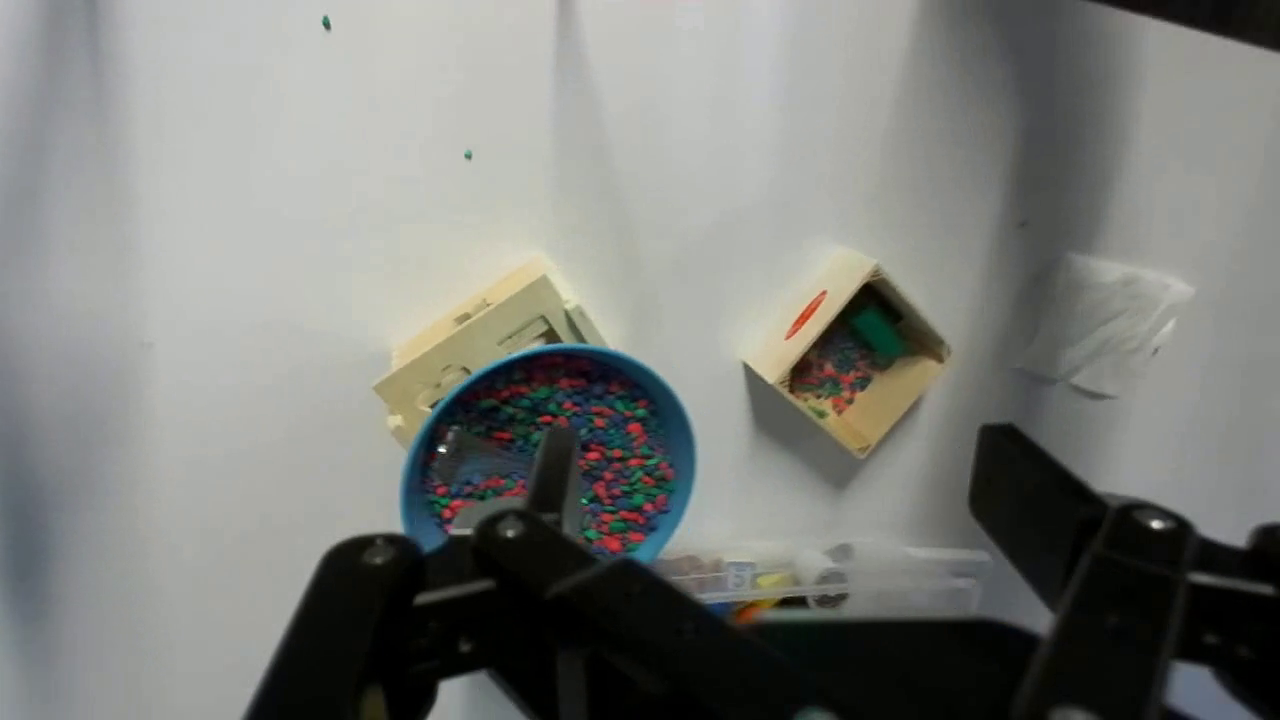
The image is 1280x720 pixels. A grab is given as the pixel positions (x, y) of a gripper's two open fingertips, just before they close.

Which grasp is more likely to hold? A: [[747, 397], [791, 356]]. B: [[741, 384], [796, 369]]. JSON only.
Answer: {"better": "B", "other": "slips"}

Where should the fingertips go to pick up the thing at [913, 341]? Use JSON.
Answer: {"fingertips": [[852, 346], [906, 282]]}

